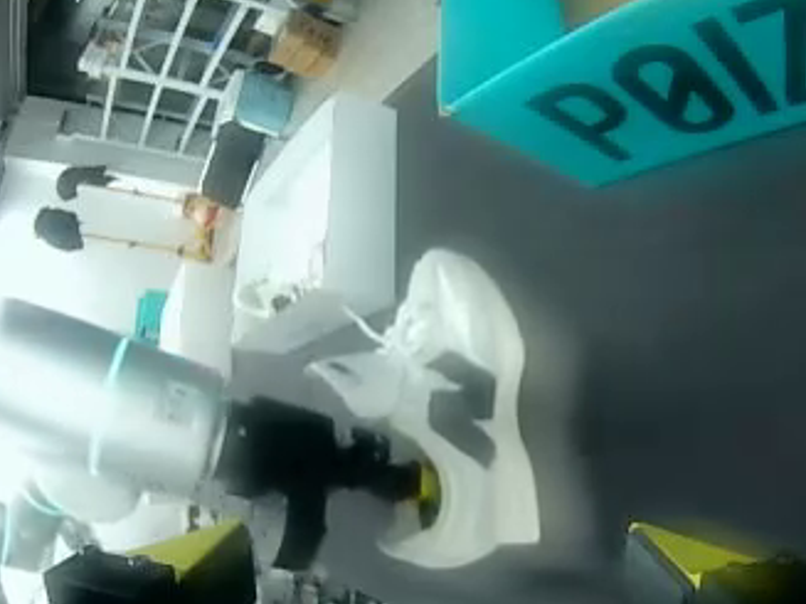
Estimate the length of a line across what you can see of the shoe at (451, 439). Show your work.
Actual size: about 22.0 cm
Opposite edges: (399, 311), (495, 546)
Size in the image = sqrt((495 - 399)^2 + (546 - 311)^2) = 254 px
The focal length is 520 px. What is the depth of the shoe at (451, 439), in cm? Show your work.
Depth = focal length * actual size / size in the image = 520 * 22.0 / 254 = 45.0 cm
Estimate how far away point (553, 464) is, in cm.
41.4
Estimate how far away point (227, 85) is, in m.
3.44
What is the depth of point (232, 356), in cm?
119.5
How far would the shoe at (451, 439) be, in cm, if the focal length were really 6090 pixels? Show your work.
Depth = focal length * actual size / size in the image = 6090 * 22.0 / 254 = 527.5 cm
